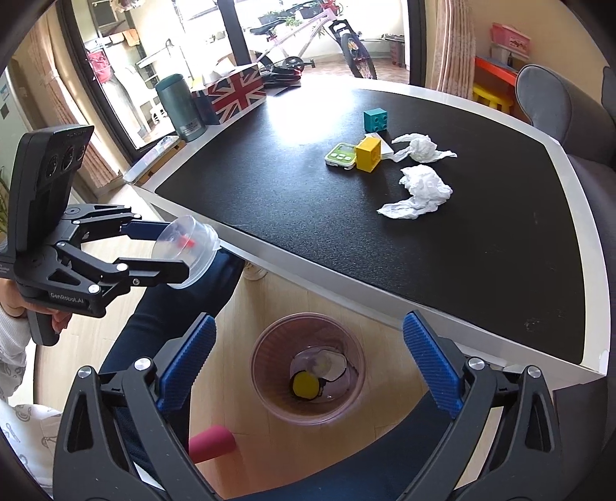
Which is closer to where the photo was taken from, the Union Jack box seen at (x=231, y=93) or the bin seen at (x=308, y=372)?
Union Jack box
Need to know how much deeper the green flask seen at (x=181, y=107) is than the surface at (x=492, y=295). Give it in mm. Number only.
211
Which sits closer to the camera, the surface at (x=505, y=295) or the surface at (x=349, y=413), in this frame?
surface at (x=505, y=295)
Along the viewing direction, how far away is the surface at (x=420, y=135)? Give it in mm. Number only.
259
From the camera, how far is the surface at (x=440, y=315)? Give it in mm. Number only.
164
